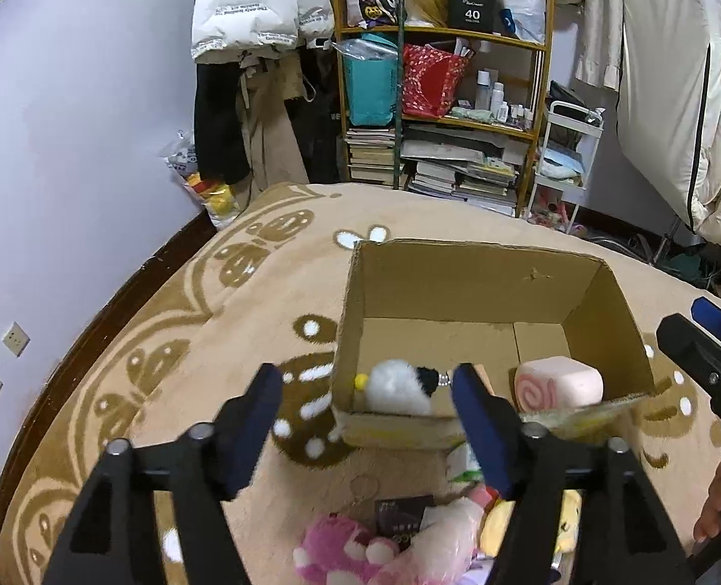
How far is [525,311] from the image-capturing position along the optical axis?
0.30 m

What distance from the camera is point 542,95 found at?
0.71 metres

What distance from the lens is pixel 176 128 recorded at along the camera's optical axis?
909 millimetres

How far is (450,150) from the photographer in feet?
3.31

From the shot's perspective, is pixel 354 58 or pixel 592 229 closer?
pixel 354 58

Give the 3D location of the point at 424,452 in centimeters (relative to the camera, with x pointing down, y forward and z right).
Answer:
(14.1, 24.4, 5.6)

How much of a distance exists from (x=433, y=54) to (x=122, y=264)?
1292 mm

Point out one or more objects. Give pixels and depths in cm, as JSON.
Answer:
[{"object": "cardboard box", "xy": [473, 256], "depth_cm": 25.5}]

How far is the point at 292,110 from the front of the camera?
3.233 feet

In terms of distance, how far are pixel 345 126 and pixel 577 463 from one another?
114.2cm

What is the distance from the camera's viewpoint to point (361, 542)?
6.29 inches

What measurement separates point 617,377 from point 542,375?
8.2 cm

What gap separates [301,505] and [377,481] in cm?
6.8

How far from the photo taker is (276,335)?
0.33 metres

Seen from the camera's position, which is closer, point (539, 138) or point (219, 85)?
point (219, 85)

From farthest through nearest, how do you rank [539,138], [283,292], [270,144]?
[270,144], [539,138], [283,292]

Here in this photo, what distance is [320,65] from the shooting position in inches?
37.93

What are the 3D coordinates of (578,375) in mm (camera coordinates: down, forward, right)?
(68, 198, 173)
